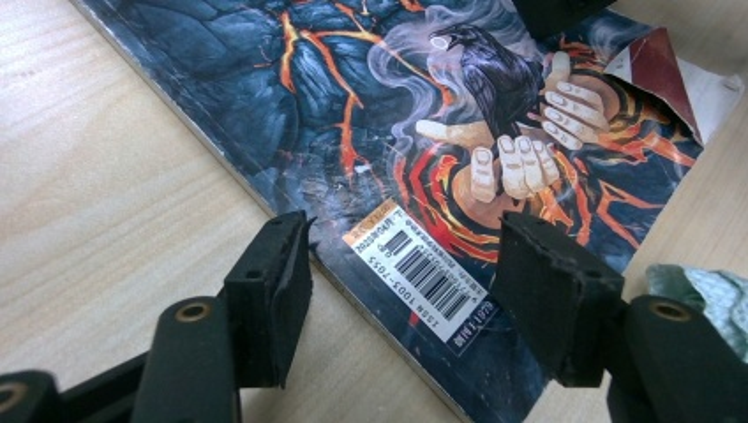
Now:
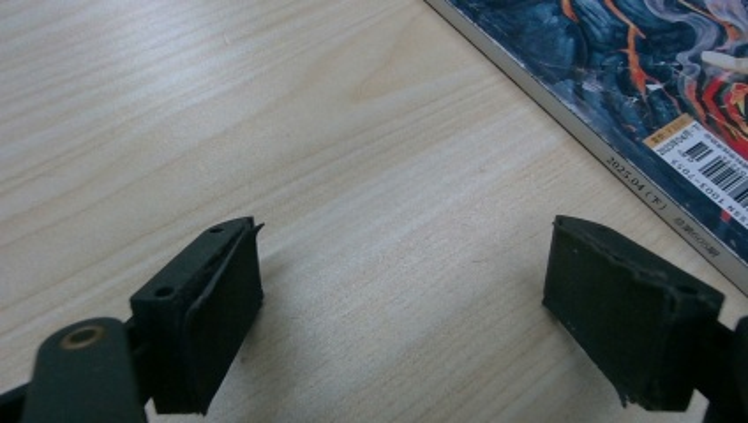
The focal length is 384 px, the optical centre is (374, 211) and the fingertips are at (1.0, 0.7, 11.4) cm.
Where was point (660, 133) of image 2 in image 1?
[361, 226]
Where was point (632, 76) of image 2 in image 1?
[341, 157]
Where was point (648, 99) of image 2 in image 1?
[354, 184]
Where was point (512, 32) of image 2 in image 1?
[216, 110]
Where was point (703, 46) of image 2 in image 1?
[418, 115]
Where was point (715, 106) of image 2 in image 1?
[420, 186]
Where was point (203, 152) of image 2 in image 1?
out of view
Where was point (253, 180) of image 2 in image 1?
out of view
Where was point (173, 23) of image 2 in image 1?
out of view
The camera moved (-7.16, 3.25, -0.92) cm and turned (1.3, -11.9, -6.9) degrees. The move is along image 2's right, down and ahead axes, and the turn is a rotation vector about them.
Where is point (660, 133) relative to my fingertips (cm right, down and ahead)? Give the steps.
Match in image 1: (361, 226)
Lens distortion: small
Corrected for the turn = (361, 226) rotated by (-1.3, 11.9, 6.9) degrees = (439, 238)
Parallax in x = 439 − 660 = -221 px
Pixels from centre = 439 − 374 = 65 px
Depth = (focal length × move right − pixels from centre × move ahead) ÷ parallax = (384 × (-7.16) − 65 × (-0.92)) ÷ (-221) = (-2749.44 − (-59.8)) ÷ (-221) = -2689.64 ÷ (-221) = 12.2 cm
Right of the camera = (x − centre x) × depth ÷ focal length = (660 − 374) × 12.2 ÷ 384 = 9.1 cm
Down from the camera = (y − centre y) × depth ÷ focal length = (133 − 211) × 12.2 ÷ 384 = -2.5 cm
From the fingertips = (right, down, depth) − fingertips = (9.1, -2.5, 12.2) − (1.0, 0.7, 11.4) = (8.1, -3.2, 0.8) cm
Would closing now pinch that exact spot? no
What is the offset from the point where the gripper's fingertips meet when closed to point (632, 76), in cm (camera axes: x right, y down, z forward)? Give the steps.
Match in image 1: (341, 157)
Lens distortion: small
Corrected for the turn = (341, 157) rotated by (-1.3, 11.9, 6.9) degrees = (427, 167)
Parallax in x = 427 − 632 = -205 px
Pixels from centre = 427 − 374 = 53 px
Depth = (focal length × move right − pixels from centre × move ahead) ÷ parallax = (384 × (-7.16) − 53 × (-0.92)) ÷ (-205) = (-2749.44 − (-48.76)) ÷ (-205) = -2700.68 ÷ (-205) = 13.2 cm
Right of the camera = (x − centre x) × depth ÷ focal length = (632 − 374) × 13.2 ÷ 384 = 8.9 cm
Down from the camera = (y − centre y) × depth ÷ focal length = (76 − 211) × 13.2 ÷ 384 = -4.6 cm
From the fingertips = (right, down, depth) − fingertips = (8.9, -4.6, 13.2) − (1.0, 0.7, 11.4) = (7.9, -5.3, 1.8) cm
Would closing now pinch that exact spot? no
